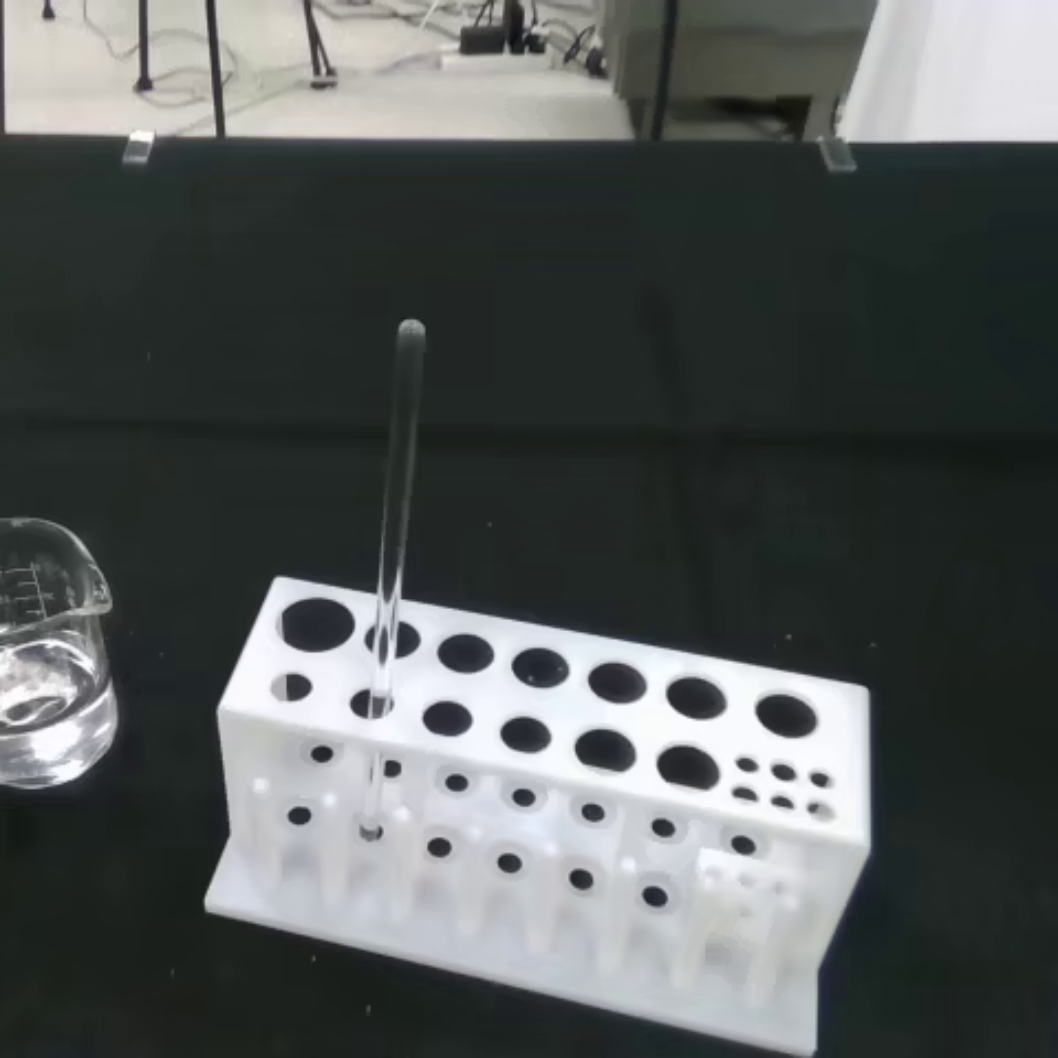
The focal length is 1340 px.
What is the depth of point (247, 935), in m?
0.518
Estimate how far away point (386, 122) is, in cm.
257.8
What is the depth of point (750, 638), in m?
0.627
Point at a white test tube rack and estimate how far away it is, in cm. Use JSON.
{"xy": [532, 816], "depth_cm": 47.2}
